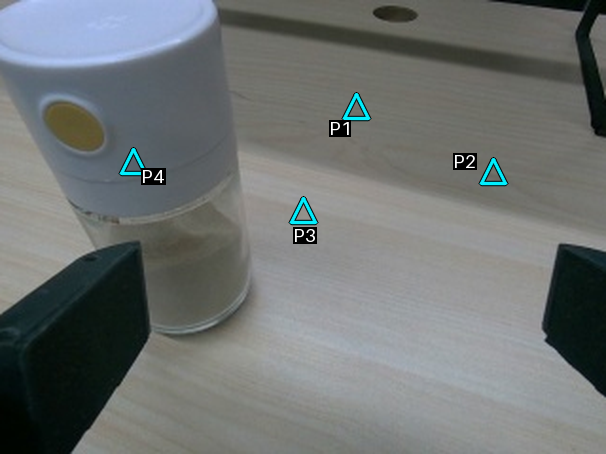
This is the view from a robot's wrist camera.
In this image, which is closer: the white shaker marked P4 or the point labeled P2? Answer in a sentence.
Between the white shaker marked P4 and the point labeled P2, the one closer to the camera is the white shaker marked P4.
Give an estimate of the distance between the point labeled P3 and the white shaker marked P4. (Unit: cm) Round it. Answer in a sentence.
Between the point labeled P3 and the white shaker marked P4, the distance is 17 centimeters.
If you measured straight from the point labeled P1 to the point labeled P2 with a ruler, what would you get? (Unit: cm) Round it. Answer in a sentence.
The Euclidean distance from the point labeled P1 to the point labeled P2 measures 14 centimeters.
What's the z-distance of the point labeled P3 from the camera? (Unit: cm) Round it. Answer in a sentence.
The distance from the camera to the point labeled P3 comes out to 29 centimeters.
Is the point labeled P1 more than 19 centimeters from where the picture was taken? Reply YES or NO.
YES.
